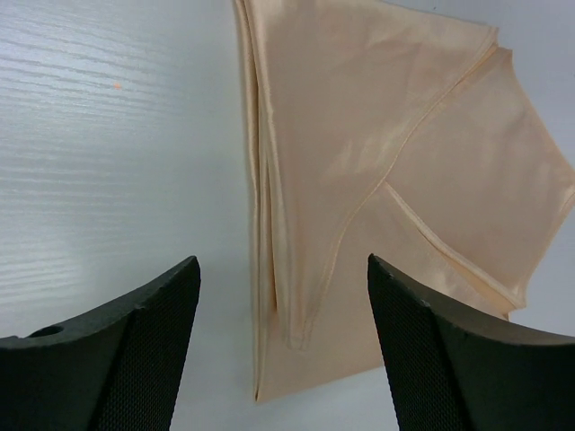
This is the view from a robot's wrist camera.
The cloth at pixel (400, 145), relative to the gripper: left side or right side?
Right, that's it.

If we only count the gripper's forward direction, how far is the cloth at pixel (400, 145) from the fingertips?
It's 11.4 centimeters.

